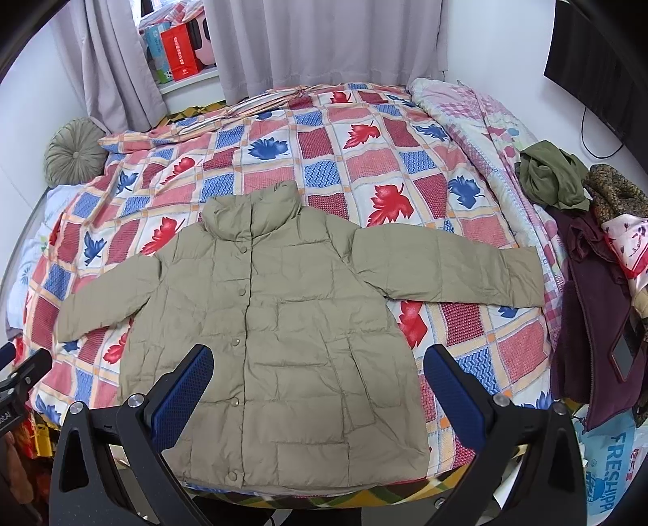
### quick check: the point at x=227, y=360 or the point at x=352, y=287 closer to cam?
The point at x=227, y=360.

### How far is the point at x=190, y=155 from where the picture was taken?
692 millimeters.

### Checking: how far is the point at x=297, y=206 from my camera right now?
530 millimeters.

### Next, the distance between the point at x=270, y=346 and the point at x=297, y=206.
299 millimeters.

